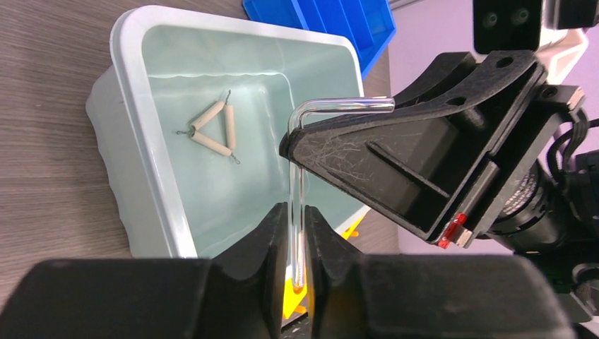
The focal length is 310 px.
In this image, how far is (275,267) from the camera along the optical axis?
0.088 meters

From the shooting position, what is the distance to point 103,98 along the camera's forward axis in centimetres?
22.9

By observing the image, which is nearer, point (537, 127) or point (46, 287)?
point (46, 287)

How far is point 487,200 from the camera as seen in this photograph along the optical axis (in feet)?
0.479

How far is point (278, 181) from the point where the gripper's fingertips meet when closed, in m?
0.317

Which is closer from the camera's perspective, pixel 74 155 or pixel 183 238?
pixel 183 238

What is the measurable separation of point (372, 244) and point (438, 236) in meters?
0.598

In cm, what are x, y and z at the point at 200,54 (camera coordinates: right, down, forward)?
(-8.4, -9.7, 25.6)

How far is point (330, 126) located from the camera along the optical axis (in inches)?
5.05

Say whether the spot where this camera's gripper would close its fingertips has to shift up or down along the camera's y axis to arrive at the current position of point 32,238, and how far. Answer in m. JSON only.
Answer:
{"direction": "down", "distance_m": 0.036}

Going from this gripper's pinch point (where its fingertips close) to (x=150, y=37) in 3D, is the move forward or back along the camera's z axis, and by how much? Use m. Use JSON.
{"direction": "forward", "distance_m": 0.043}

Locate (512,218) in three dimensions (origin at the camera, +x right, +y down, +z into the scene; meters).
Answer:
(0.124, 0.028, 0.176)

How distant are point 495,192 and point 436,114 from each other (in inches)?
1.94

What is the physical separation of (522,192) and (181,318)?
190 mm

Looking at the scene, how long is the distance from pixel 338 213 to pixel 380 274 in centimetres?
33.0

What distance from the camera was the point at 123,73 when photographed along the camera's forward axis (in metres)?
0.166

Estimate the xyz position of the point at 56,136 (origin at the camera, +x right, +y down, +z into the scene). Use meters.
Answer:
(-0.206, -0.028, 0.256)

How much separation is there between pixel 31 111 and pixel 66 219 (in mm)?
92

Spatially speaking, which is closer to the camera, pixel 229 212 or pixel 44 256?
pixel 44 256

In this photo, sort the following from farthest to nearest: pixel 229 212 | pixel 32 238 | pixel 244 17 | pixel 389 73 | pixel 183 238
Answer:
pixel 389 73, pixel 244 17, pixel 229 212, pixel 32 238, pixel 183 238

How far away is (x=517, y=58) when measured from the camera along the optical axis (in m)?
0.142

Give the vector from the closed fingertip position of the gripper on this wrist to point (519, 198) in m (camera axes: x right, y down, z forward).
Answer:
(0.125, -0.002, 0.018)

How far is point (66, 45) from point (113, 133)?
0.348ft

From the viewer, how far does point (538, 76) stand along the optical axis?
144 millimetres

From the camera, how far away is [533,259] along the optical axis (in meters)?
0.217

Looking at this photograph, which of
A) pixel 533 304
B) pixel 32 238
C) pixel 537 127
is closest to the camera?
pixel 533 304

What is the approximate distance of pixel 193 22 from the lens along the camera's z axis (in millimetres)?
199
